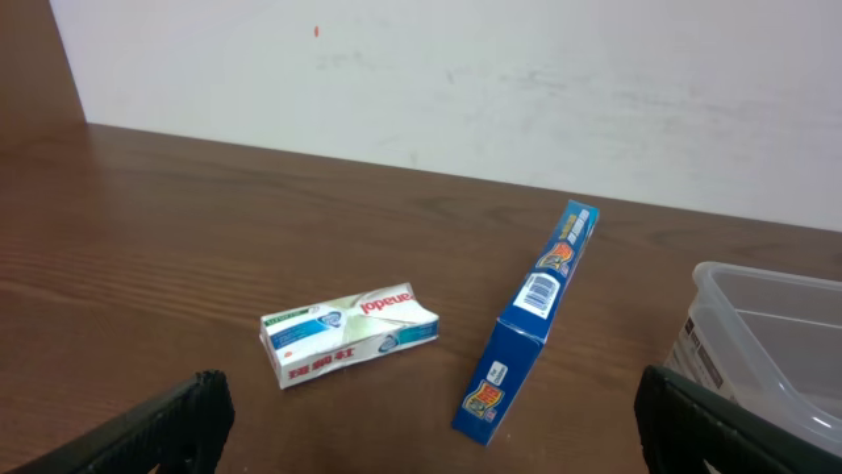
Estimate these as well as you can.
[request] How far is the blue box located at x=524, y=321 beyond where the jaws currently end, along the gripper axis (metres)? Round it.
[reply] 0.10 metres
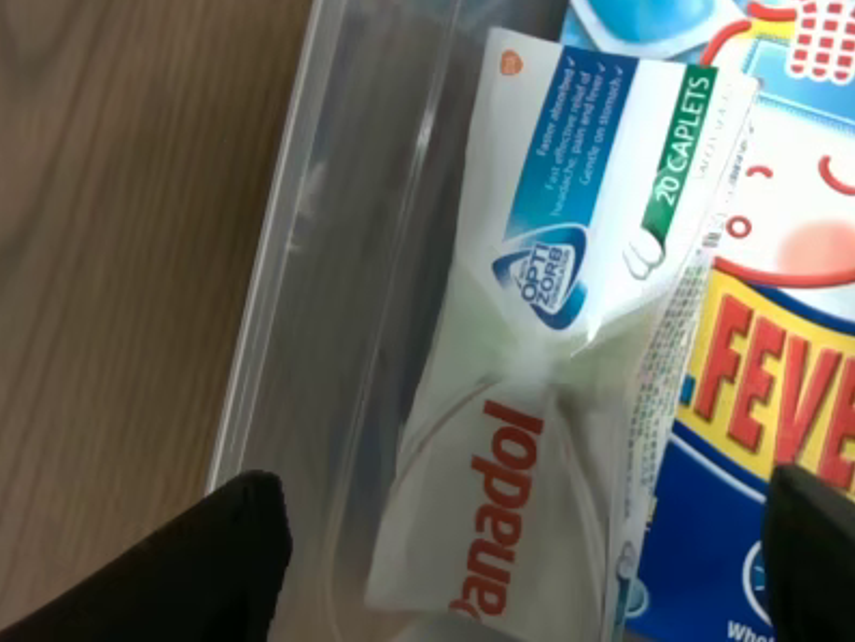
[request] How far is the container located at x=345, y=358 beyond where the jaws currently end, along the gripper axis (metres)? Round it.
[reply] 0.11 metres
